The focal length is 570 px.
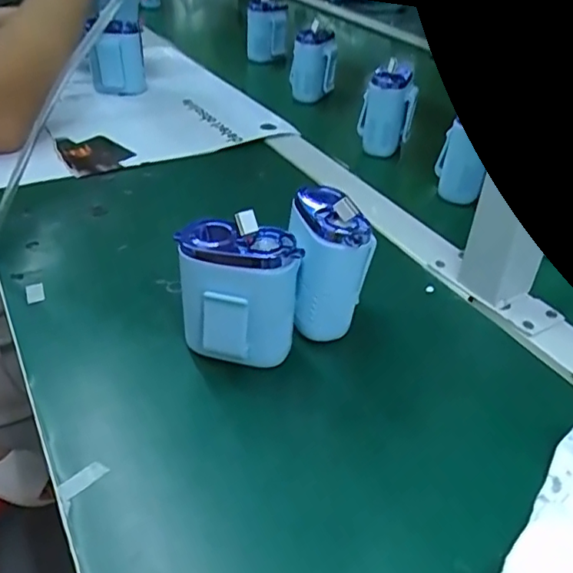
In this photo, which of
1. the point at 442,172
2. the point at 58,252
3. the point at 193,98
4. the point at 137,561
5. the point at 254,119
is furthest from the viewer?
the point at 254,119

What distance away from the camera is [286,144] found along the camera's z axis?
63.7 centimetres

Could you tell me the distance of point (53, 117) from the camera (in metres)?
0.568

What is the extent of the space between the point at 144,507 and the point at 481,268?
0.270 meters

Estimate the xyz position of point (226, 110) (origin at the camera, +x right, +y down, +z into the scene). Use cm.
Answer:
(-7.8, -22.7, 74.3)

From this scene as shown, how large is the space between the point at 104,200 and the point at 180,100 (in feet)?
0.751

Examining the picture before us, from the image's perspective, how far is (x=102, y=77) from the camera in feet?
2.251

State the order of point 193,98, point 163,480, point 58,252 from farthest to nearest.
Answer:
point 193,98
point 58,252
point 163,480

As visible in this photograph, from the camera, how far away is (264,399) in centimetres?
34.3

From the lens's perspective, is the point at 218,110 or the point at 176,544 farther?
the point at 218,110

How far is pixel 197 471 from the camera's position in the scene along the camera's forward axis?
0.300 meters

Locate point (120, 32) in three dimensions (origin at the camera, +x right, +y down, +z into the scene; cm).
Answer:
(-19.5, -29.7, 67.2)

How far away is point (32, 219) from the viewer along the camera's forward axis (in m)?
0.499

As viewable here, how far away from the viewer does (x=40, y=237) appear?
0.481 metres

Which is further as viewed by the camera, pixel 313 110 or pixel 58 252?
pixel 313 110

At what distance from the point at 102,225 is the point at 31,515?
0.666m

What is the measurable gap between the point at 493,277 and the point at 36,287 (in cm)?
32.0

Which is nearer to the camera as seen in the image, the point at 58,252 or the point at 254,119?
the point at 58,252

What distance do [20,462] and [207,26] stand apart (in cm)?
153.1

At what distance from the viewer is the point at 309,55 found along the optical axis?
27.84 inches

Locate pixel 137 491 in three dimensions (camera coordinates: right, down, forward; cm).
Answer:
(-7.4, 10.2, 28.5)

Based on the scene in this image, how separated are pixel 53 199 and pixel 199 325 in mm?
279

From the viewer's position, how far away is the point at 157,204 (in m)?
0.523
